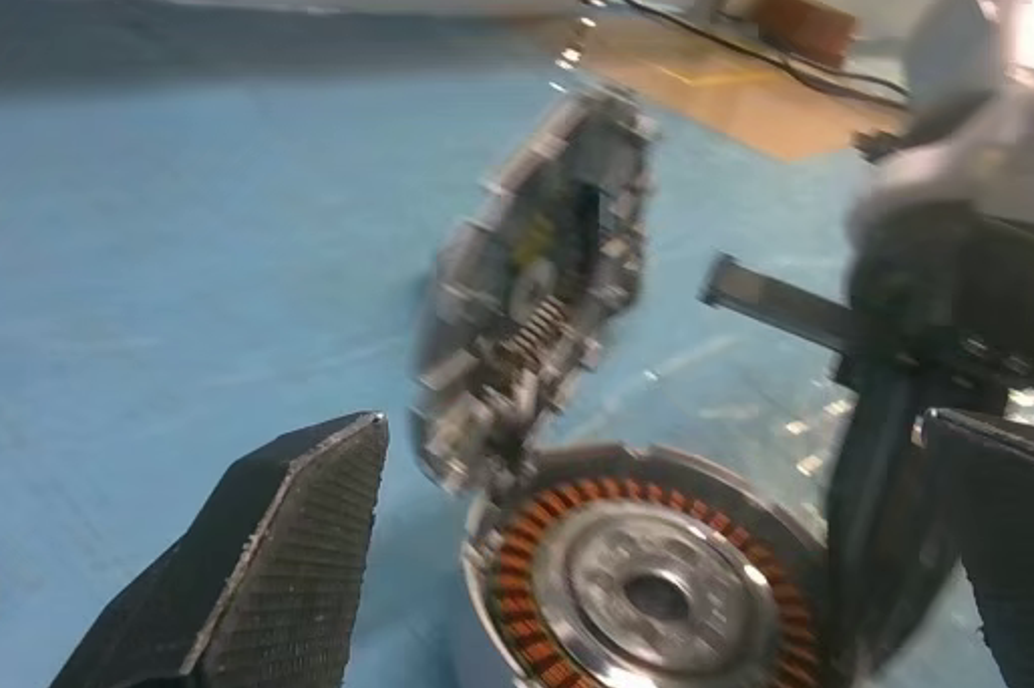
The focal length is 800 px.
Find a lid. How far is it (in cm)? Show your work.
Position in the image: (532, 278)
Endpoints: (420, 460), (639, 113)
Size in pixels = sqrt((639 - 420)^2 + (460 - 113)^2) = 410 px
Physical size: about 8.5 cm
Distance from the camera = focal length * physical size / size in pixels = 800 * 8.5 / 410 = 16.6 cm
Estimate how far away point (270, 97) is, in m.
0.468
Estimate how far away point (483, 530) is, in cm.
18.1
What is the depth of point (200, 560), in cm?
6.5
